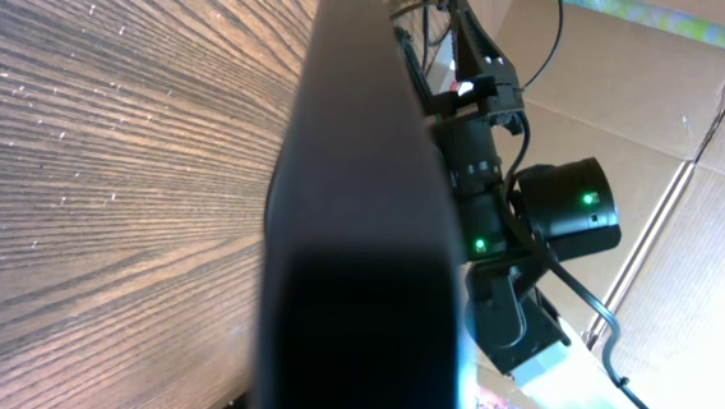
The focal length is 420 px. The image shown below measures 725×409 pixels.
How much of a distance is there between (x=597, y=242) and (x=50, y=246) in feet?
1.101

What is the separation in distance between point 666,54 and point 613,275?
44.4 centimetres

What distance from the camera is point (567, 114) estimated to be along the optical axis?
864 millimetres

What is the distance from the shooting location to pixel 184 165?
0.677ft

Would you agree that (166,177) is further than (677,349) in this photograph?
No

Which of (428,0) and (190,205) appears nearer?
(190,205)

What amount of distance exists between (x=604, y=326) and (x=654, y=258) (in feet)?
0.539

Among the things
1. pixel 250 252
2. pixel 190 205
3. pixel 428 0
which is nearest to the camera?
pixel 190 205

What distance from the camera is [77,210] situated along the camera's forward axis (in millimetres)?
161

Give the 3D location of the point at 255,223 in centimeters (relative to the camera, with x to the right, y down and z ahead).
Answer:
(-7.8, 1.3, 30.1)

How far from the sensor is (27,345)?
0.554ft

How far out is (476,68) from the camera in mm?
299

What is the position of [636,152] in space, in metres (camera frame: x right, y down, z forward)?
(0.541, -0.103, 0.832)

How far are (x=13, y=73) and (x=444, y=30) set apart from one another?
475 mm

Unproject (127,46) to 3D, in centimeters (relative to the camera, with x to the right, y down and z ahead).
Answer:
(-8.8, -5.9, 14.9)

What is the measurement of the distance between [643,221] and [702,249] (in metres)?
0.110

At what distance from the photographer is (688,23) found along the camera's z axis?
0.791 meters

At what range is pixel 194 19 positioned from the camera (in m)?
0.171

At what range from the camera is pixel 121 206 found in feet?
0.595

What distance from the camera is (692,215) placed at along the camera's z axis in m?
0.811

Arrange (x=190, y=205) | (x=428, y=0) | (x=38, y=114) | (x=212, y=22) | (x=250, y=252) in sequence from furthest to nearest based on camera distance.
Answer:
(x=428, y=0) → (x=250, y=252) → (x=190, y=205) → (x=212, y=22) → (x=38, y=114)

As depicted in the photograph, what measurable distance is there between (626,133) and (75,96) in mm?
941
